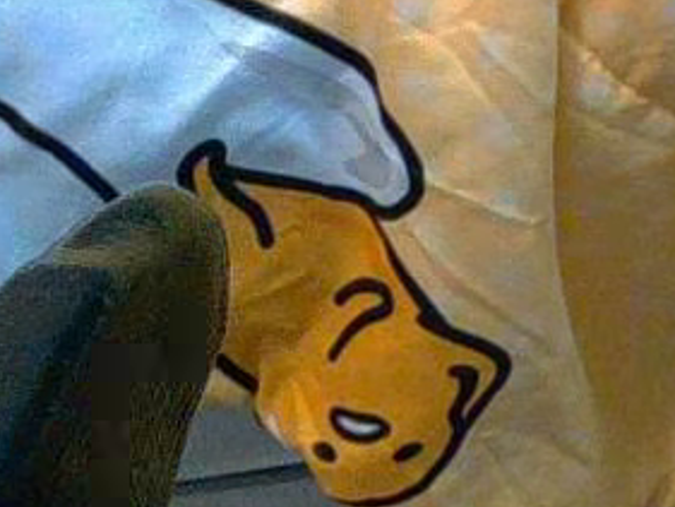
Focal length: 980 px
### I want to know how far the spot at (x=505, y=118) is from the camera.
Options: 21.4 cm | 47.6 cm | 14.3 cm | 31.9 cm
31.9 cm

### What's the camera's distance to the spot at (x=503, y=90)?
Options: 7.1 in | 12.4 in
12.4 in

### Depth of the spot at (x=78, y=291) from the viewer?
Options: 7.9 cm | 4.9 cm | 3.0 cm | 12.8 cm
7.9 cm

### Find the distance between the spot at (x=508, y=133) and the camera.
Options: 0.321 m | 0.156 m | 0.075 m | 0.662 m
0.321 m

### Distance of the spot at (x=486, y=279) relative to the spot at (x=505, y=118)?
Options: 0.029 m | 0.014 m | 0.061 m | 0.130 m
0.061 m

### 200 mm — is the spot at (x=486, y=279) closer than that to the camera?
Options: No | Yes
No

